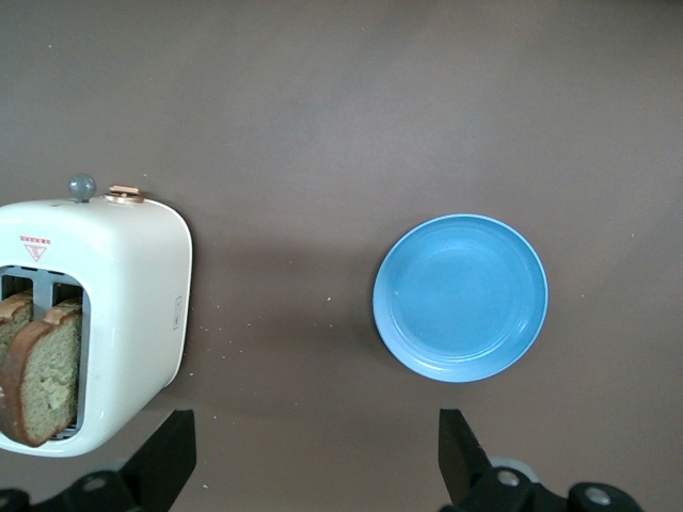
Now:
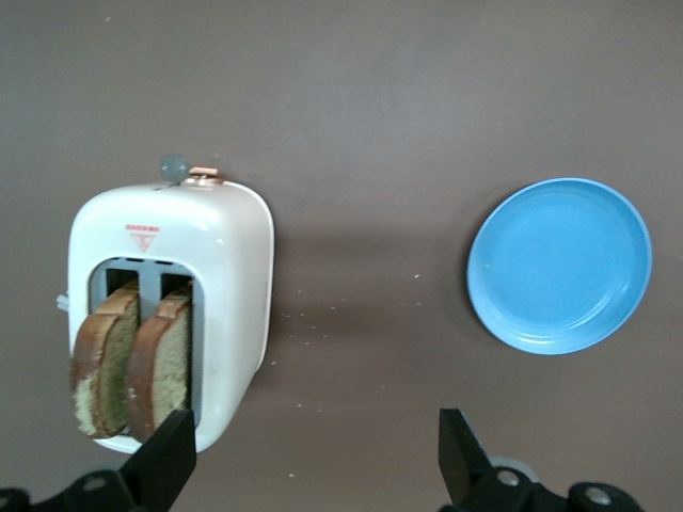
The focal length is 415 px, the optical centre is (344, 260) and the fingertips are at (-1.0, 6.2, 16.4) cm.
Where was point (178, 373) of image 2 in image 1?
[62, 376]
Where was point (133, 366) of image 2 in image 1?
[5, 366]
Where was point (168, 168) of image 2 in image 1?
[76, 185]
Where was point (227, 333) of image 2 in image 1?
[114, 341]
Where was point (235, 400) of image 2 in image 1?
[128, 406]
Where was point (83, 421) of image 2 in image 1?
out of view
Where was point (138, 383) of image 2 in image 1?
[7, 383]
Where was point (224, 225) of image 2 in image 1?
[114, 242]
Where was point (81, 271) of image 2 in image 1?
out of view
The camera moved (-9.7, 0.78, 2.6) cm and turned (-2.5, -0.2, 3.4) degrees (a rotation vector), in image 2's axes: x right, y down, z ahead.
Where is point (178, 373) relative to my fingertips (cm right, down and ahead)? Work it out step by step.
In image 1: (62, 376)
Lens distortion: small
With the camera's turn undone = (62, 376) rotated by (2.5, 0.2, -3.4) degrees = (74, 373)
Shift in x = 74 - 178 = -104 px
Pixels from centre = 74 - 344 = -270 px
Depth = (focal length * move right - pixels from centre * move ahead) / shift = (415 * (-9.7) - (-270) * 2.6) / (-104) = (-4025.5 - (-702)) / (-104) = -3323.5 / (-104) = 32.0 cm
Right of the camera ~ -13.0 cm
Down from the camera ~ 8.8 cm
From the fingertips = (right, down, depth) - fingertips = (-13.0, 8.8, 32.0) - (-1.0, 6.2, 16.4) = (-12.0, 2.6, 15.6) cm
If I closed now, would that point be between the fingertips? no
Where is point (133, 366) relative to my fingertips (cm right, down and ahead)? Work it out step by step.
In image 1: (5, 366)
Lens distortion: small
With the camera's turn undone = (5, 366) rotated by (2.5, 0.2, -3.4) degrees = (17, 366)
Shift in x = 17 - 133 = -116 px
Pixels from centre = 17 - 344 = -327 px
Depth = (focal length * move right - pixels from centre * move ahead) / shift = (415 * (-9.7) - (-327) * 2.6) / (-116) = (-4025.5 - (-850.2)) / (-116) = -3175.3 / (-116) = 27.4 cm
Right of the camera ~ -14.1 cm
Down from the camera ~ 7.1 cm
From the fingertips = (right, down, depth) - fingertips = (-14.1, 7.1, 27.4) - (-1.0, 6.2, 16.4) = (-13.1, 0.9, 11.0) cm
If I closed now, would that point be between the fingertips? no
